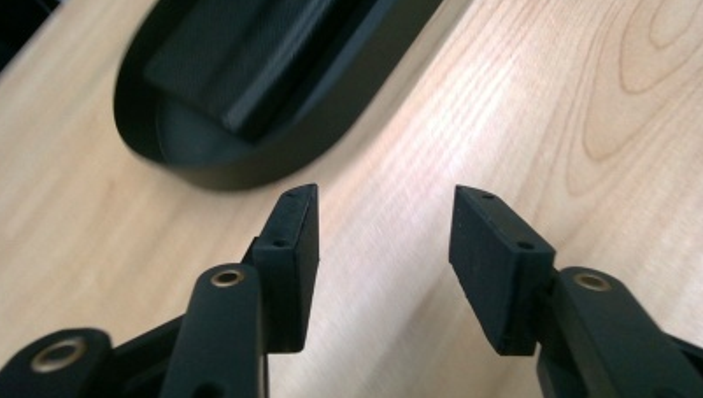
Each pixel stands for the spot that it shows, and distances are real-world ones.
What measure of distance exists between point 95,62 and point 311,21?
0.673 ft

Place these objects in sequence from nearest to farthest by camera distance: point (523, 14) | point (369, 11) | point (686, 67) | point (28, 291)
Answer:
point (686, 67) → point (523, 14) → point (369, 11) → point (28, 291)

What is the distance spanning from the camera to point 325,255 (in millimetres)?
161

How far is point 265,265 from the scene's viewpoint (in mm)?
75

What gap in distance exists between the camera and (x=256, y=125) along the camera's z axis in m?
0.189

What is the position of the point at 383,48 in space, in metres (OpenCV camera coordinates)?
(0.014, -0.067, 0.167)

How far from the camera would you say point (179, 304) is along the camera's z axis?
0.178 metres

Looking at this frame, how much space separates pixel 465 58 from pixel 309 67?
7.8cm

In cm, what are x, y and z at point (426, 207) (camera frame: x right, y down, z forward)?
(3.0, 0.3, 15.2)

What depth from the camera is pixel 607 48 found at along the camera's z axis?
0.487 ft

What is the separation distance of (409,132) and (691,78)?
0.332ft

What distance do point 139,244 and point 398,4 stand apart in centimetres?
17.6

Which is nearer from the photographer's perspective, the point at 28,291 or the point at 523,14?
the point at 523,14

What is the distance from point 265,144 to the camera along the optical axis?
0.156 m

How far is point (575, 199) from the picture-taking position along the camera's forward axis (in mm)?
133

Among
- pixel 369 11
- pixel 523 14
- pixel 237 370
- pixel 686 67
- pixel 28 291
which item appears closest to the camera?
pixel 237 370

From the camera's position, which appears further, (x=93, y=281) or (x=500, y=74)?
(x=93, y=281)

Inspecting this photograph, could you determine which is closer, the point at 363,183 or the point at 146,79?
the point at 363,183

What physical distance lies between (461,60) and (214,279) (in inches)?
5.82

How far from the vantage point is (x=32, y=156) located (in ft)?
0.897

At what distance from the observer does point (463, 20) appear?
17.9 cm

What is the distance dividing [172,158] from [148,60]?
64 millimetres

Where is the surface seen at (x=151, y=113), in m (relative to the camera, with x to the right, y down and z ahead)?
(-0.119, -0.051, 0.225)
